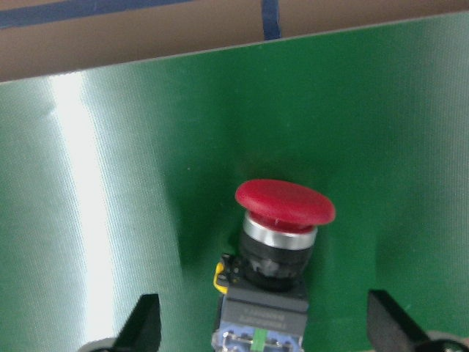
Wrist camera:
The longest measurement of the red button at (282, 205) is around 4.0 centimeters.
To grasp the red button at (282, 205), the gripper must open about 2.1 centimeters.
